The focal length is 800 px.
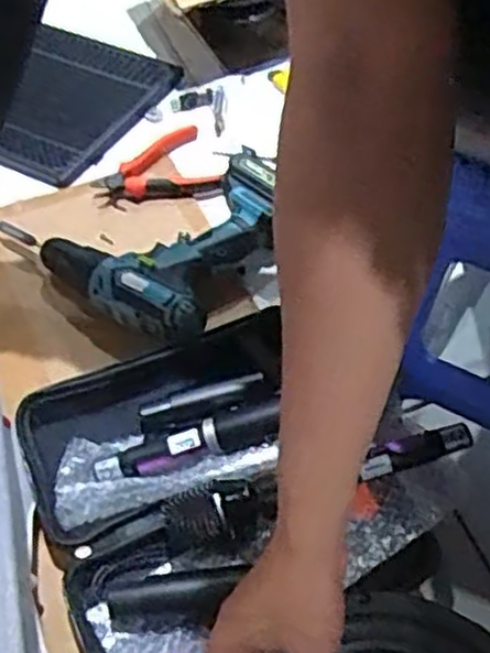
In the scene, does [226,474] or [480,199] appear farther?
[226,474]

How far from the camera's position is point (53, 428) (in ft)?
2.236

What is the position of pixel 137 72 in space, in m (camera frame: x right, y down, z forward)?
(-0.133, -0.316, 1.054)

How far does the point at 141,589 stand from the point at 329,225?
319 millimetres

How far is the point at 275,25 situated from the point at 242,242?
0.449m

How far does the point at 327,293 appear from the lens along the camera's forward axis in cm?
42.3

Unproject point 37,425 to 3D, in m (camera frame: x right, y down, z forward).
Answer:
(-0.172, 0.084, 0.677)

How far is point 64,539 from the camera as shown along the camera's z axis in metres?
0.638

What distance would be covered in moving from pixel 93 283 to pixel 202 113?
0.325 meters

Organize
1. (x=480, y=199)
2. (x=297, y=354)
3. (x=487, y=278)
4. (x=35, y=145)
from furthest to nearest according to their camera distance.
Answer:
(x=35, y=145)
(x=487, y=278)
(x=480, y=199)
(x=297, y=354)

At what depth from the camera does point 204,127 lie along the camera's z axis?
100.5 cm

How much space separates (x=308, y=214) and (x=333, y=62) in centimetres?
7.2

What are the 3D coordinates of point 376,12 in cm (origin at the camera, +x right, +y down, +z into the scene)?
(6.2, -14.5, 38.6)

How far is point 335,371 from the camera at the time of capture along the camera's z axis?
1.419ft

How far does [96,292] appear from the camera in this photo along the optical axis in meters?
0.793

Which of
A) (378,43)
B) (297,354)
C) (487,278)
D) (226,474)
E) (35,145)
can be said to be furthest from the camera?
(35,145)

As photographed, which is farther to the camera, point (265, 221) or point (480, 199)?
point (265, 221)

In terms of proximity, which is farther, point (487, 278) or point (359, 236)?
point (487, 278)

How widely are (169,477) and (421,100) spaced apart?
0.368 meters

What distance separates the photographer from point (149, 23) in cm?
117.3

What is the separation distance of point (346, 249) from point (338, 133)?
0.185ft

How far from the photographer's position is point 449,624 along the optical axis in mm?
507

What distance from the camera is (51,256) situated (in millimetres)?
850
